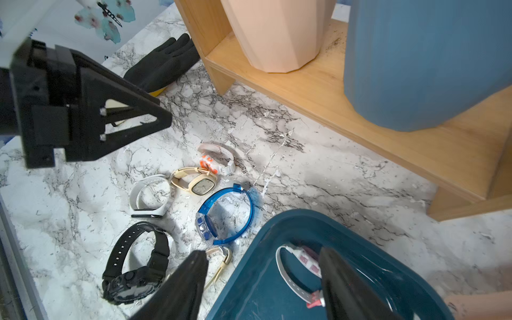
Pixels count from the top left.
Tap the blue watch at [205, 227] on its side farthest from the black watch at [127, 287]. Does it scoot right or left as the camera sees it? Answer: Left
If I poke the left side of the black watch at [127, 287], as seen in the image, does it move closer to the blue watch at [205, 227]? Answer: Yes
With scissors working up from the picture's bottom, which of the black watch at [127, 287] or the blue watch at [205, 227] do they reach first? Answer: The black watch
